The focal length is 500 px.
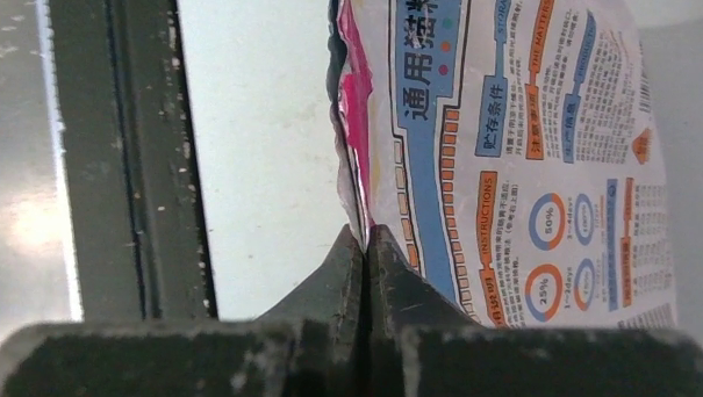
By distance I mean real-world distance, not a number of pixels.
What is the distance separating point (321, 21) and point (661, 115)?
0.283m

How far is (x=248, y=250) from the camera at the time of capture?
1.416 feet

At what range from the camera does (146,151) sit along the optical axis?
44.3 centimetres

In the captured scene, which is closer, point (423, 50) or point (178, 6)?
point (423, 50)

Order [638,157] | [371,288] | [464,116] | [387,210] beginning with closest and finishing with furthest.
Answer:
[371,288] < [387,210] < [464,116] < [638,157]

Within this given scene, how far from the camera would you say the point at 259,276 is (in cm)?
43.0

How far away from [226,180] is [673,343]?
1.385ft

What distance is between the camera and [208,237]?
0.441 m

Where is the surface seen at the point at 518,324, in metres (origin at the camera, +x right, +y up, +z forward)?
(0.068, -0.051, 0.203)

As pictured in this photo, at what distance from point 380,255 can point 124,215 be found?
1.276 ft

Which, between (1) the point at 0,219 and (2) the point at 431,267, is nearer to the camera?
(2) the point at 431,267

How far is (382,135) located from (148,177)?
33.9 cm

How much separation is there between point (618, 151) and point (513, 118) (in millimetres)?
92

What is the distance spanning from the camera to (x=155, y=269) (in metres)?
0.442

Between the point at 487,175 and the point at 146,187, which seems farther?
the point at 146,187

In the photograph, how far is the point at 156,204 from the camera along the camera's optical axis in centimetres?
44.2

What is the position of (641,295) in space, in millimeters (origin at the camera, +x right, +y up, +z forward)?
(160, -53, 270)

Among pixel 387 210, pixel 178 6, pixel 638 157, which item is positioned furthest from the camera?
pixel 178 6

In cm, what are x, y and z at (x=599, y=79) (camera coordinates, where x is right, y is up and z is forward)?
(11.8, 5.7, 23.2)

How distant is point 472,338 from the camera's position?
0.112 ft

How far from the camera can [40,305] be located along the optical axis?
46.1 centimetres

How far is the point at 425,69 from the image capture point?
0.579ft

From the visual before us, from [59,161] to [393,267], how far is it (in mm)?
445
